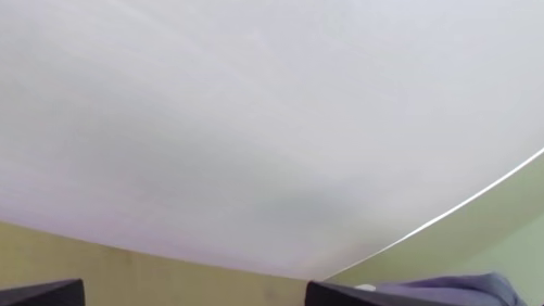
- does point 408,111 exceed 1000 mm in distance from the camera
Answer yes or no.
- no
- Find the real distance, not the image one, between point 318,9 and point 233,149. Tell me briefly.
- The direct distance between point 318,9 and point 233,149 works out to 244 mm.
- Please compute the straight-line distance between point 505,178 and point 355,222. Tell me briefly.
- Point 355,222 lies at a distance from point 505,178 of about 558 mm.
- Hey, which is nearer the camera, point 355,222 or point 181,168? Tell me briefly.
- For point 355,222 versus point 181,168, closer to the camera is point 181,168.
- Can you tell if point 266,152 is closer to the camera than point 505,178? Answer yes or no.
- yes
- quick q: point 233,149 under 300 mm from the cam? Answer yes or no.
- no
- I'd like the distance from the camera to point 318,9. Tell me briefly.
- Relative to the camera, point 318,9 sits at a depth of 407 mm.
